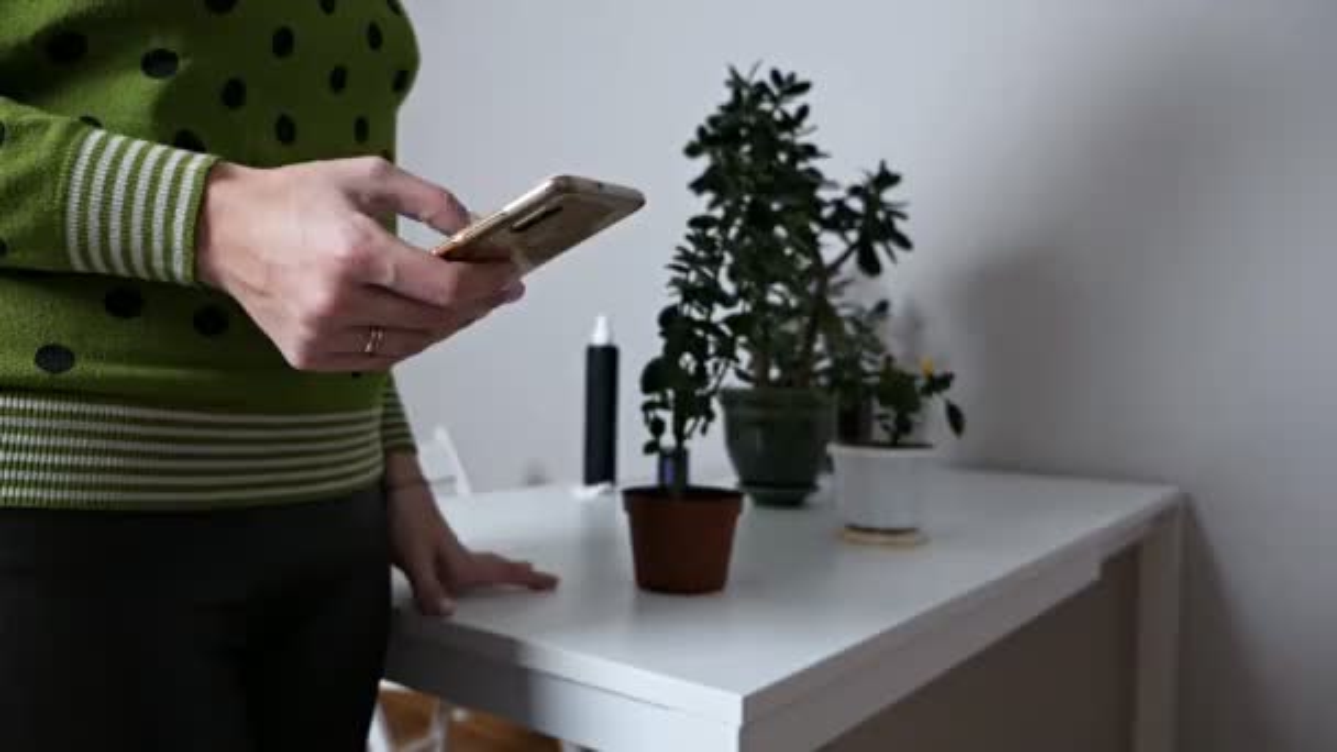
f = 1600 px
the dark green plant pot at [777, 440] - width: 13 centimeters.
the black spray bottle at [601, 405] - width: 4 centimeters.
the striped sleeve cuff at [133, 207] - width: 10 centimeters.
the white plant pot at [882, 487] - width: 9 centimeters.
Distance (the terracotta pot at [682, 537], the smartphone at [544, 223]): 38 centimeters.
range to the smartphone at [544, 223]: 97 centimeters.
